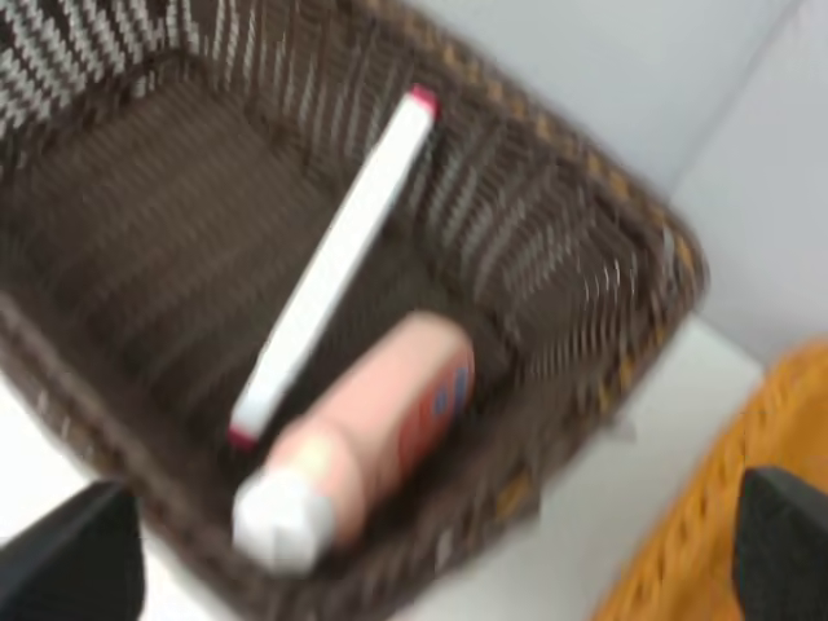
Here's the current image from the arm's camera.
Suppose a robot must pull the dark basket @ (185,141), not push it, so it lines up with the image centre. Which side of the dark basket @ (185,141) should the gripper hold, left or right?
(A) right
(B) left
A
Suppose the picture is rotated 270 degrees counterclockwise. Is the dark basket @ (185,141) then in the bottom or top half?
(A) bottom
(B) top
B
